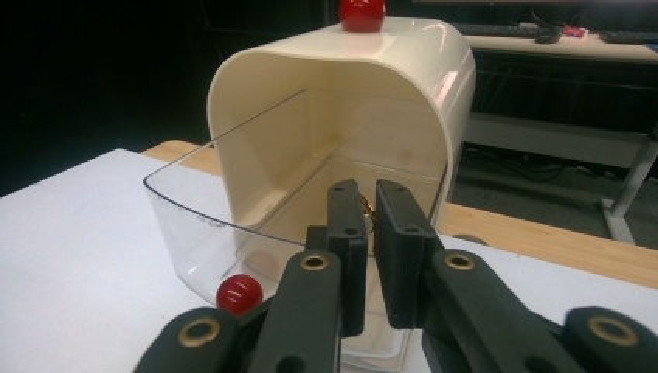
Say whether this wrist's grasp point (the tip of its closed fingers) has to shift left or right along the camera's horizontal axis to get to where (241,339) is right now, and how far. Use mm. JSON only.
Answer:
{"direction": "left", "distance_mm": 23}

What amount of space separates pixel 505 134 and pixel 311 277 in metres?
1.677

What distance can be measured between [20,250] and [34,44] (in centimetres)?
94.9

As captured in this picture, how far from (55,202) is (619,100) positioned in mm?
2071

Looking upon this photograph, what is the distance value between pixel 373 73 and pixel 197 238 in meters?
0.197

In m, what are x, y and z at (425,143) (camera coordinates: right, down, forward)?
(0.079, -0.035, 0.279)

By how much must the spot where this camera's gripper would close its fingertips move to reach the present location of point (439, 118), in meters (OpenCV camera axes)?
(0.033, -0.032, 0.016)

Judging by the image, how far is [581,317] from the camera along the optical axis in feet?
0.177

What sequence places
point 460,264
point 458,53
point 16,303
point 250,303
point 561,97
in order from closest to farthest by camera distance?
1. point 460,264
2. point 250,303
3. point 458,53
4. point 16,303
5. point 561,97

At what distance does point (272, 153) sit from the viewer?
23.8 cm

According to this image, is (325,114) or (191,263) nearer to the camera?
(191,263)

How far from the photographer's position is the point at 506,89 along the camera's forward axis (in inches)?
67.31

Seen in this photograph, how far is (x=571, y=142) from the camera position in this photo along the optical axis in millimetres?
1415

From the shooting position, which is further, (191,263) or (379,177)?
(379,177)

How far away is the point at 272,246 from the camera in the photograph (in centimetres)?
11.5

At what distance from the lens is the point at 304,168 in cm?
28.3

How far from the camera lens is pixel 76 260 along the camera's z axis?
0.332 meters

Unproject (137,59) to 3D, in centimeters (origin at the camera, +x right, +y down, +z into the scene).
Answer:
(-72.8, -47.9, 126.7)

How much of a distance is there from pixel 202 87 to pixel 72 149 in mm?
581

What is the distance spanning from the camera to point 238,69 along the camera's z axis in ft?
0.536

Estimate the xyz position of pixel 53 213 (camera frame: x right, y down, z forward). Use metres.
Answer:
(-0.330, 0.032, 0.400)

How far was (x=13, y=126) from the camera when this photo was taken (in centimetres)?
96.2

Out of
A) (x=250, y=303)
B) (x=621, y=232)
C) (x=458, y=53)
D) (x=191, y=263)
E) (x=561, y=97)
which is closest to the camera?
(x=250, y=303)

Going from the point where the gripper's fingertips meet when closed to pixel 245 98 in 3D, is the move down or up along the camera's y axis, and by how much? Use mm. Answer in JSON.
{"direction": "up", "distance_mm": 57}

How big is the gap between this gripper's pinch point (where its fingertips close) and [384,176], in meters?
0.199

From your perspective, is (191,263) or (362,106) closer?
(191,263)

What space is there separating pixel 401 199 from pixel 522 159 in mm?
2090
